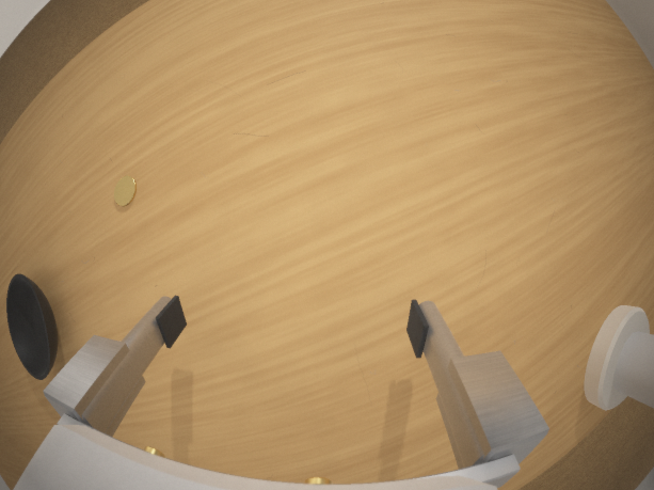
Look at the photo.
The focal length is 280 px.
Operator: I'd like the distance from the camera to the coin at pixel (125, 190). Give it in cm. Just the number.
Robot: 14.1
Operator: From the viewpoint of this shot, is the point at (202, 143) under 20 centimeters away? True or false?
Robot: true
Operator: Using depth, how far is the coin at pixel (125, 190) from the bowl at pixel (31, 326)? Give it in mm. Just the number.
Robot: 175
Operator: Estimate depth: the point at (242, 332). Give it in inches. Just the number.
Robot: 5.4
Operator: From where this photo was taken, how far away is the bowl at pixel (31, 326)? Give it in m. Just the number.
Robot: 0.136
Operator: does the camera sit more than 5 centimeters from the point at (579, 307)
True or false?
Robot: true
